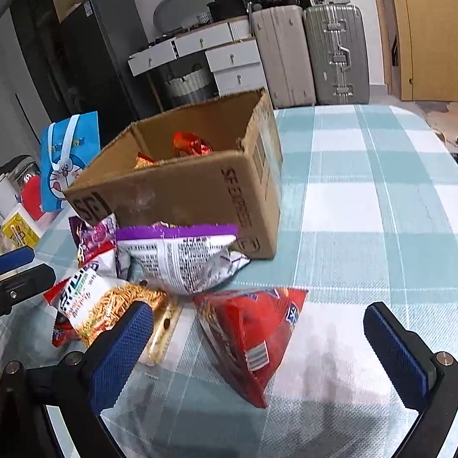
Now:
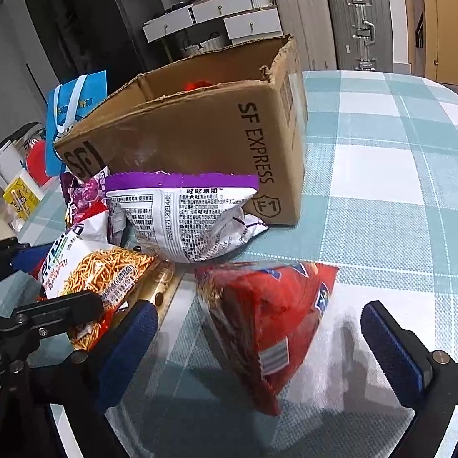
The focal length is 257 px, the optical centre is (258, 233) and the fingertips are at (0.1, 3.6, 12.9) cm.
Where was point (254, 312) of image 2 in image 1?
[241, 321]
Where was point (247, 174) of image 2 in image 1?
[230, 223]
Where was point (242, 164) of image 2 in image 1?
[226, 214]
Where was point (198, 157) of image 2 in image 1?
[190, 208]
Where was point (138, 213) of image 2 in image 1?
[146, 259]
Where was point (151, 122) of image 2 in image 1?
[151, 180]
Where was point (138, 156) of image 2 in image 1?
[140, 207]
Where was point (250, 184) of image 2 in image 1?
[232, 232]
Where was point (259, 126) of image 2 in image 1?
[237, 185]
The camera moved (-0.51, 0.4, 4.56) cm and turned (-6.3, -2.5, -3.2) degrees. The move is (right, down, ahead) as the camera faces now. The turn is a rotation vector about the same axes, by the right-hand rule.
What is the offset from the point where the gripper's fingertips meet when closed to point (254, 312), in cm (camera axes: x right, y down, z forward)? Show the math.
Same point in image 1: (241, 321)
Lens distortion: too large to triangulate
Depth ≈ 8.7 cm
Right of the camera ≈ -0.2 cm
Down from the camera ≈ 2.8 cm
Offset = (right, down, depth) − fingertips = (-0.2, 2.8, 8.7) − (0.1, 3.6, 12.9) = (-0.3, -0.8, -4.2) cm
Between the fingers? no
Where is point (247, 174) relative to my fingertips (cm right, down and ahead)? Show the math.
Same point in image 1: (230, 223)
Lens distortion: too large to triangulate
Depth ≈ 16.6 cm
Right of the camera = (x − centre x) × depth ÷ focal length = (247 − 258) × 16.6 ÷ 257 = -0.7 cm
Down from the camera = (y − centre y) × depth ÷ focal length = (174 − 233) × 16.6 ÷ 257 = -3.8 cm
Offset = (right, down, depth) − fingertips = (-0.7, -3.8, 16.6) − (0.1, 3.6, 12.9) = (-0.8, -7.4, 3.7) cm
Between the fingers? no
